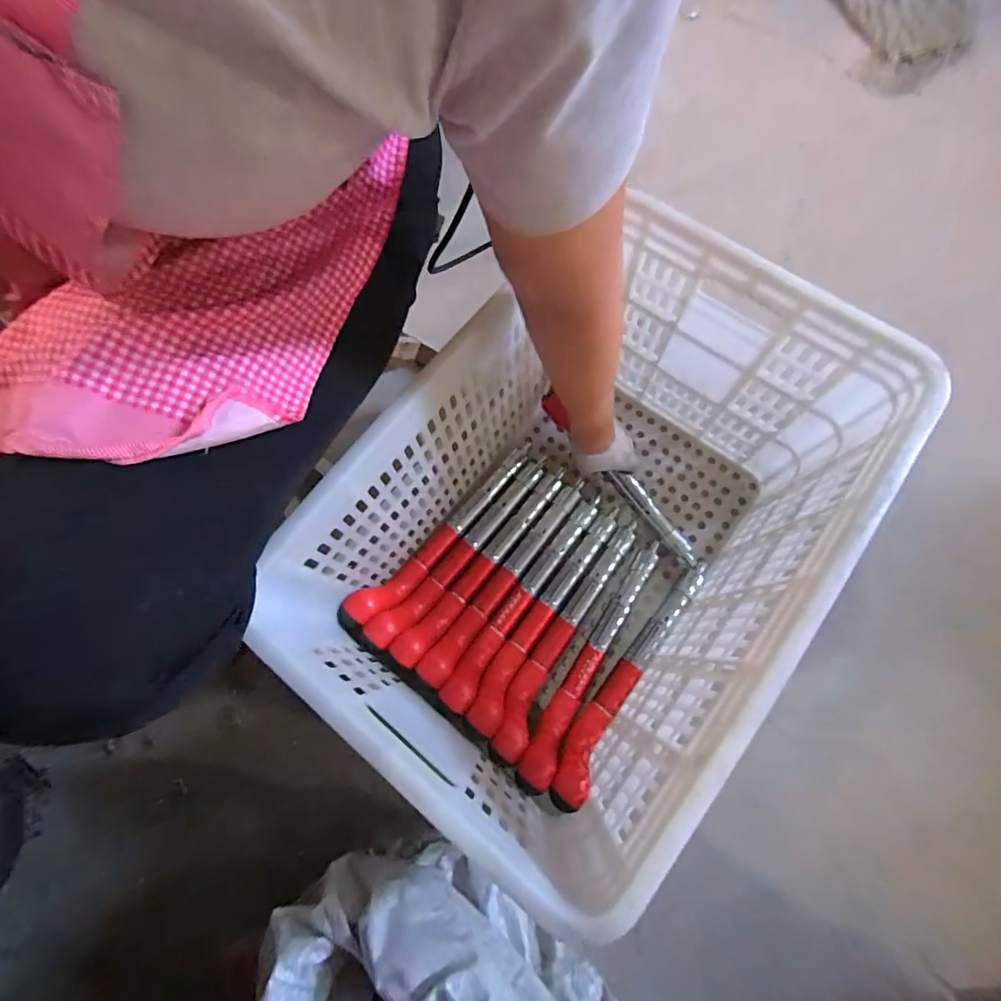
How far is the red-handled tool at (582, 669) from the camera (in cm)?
59.0
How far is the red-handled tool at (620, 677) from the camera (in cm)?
57.5
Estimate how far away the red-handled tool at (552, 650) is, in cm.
58.8
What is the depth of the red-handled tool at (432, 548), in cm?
62.5
